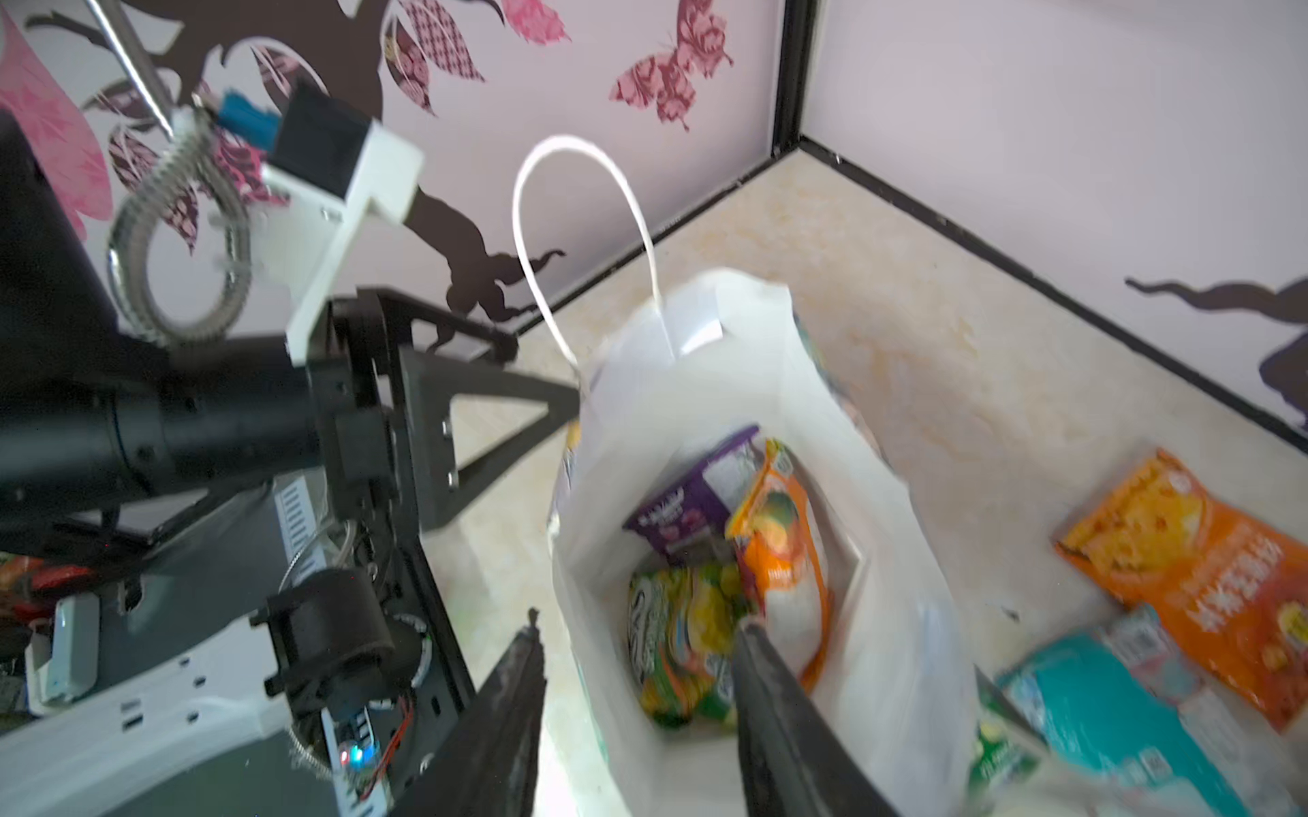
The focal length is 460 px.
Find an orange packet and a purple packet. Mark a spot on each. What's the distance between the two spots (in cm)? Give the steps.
Orange packet: at (1165, 546), depth: about 37.0 cm
Purple packet: at (687, 515), depth: about 37.4 cm
Offset in the image plane: about 38.5 cm
Depth offset = 37.4 - 37.0 = 0.4 cm
Distance = sqrt(offset in the image plane^2 + depth offset^2) = sqrt(38.5^2 + 0.4^2) = 38.5 cm
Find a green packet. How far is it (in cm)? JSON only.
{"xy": [683, 602], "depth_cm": 35.2}
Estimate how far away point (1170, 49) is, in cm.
37.8
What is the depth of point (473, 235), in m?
0.56
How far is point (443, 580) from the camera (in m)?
0.47
